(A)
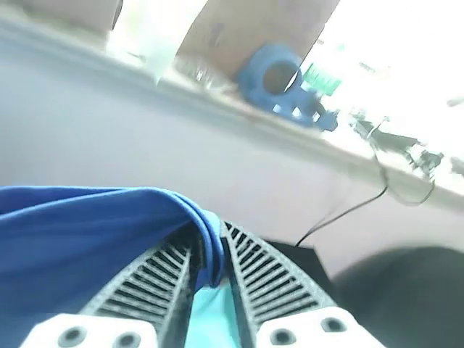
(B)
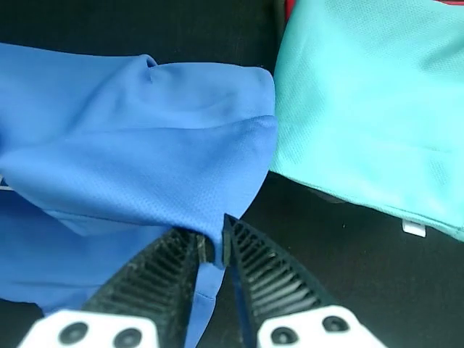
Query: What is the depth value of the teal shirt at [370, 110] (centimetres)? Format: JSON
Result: {"answer_cm": 20.6}
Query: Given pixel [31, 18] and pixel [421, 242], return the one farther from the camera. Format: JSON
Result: {"answer": "pixel [421, 242]"}
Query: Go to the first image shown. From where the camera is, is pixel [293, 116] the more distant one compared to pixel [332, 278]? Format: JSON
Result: {"answer": false}
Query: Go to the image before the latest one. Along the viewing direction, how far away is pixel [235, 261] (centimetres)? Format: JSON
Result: {"answer_cm": 10.3}
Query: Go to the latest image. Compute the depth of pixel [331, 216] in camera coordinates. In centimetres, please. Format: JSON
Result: {"answer_cm": 27.7}
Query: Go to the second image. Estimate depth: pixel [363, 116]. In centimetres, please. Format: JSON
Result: {"answer_cm": 20.5}
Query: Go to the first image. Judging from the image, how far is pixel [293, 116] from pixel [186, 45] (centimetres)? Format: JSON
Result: {"answer_cm": 19.1}
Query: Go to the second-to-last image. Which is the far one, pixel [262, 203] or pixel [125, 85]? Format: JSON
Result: {"answer": "pixel [262, 203]"}
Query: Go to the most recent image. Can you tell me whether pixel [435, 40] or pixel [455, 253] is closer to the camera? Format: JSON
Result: {"answer": "pixel [435, 40]"}
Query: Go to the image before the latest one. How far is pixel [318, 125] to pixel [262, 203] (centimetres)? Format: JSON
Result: {"answer_cm": 18.0}
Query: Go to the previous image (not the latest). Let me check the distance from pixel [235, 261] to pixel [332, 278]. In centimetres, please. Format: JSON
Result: {"answer_cm": 81.4}
